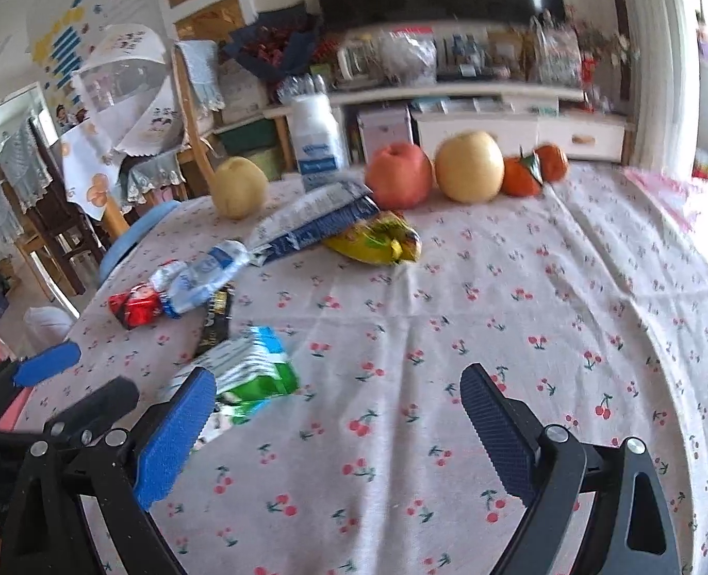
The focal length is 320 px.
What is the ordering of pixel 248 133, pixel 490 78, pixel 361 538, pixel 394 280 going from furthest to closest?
pixel 248 133, pixel 490 78, pixel 394 280, pixel 361 538

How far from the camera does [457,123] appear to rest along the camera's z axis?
3.757ft

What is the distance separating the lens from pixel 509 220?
0.958ft

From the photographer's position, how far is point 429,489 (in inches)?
5.33

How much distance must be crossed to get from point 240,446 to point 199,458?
3.0 cm

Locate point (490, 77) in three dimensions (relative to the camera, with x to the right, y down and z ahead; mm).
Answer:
(610, -916, 1073)

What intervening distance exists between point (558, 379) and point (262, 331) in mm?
199

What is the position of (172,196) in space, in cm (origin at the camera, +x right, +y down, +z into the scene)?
(-110.0, -55.6, 165.0)

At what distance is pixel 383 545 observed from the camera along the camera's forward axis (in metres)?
0.117

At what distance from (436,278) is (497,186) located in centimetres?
14.4

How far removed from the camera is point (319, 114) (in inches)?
11.58

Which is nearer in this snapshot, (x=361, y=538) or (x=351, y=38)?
(x=361, y=538)

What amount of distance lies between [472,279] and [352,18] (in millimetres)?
1492

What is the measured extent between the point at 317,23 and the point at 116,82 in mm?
920

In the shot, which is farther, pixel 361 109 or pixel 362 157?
pixel 362 157

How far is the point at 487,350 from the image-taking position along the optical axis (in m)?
0.191

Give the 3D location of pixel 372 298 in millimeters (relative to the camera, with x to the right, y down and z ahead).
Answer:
(14, 9, 247)

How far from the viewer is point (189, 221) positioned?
0.437m

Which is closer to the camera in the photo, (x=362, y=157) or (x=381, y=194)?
(x=381, y=194)

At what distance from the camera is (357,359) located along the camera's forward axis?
0.676 ft

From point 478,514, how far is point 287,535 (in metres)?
0.097

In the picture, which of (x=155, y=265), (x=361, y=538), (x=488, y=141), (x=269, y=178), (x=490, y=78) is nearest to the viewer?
(x=361, y=538)

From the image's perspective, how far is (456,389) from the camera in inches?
6.96
